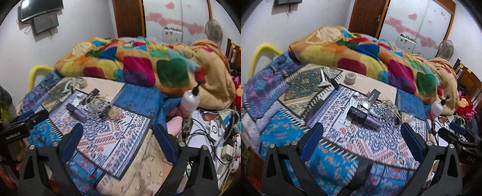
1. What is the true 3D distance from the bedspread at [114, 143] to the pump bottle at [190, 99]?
0.269 metres
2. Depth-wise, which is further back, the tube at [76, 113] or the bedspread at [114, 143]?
the tube
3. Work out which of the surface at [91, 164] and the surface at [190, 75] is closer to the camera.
the surface at [91, 164]
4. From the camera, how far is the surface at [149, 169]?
0.170 metres
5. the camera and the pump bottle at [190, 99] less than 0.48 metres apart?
yes
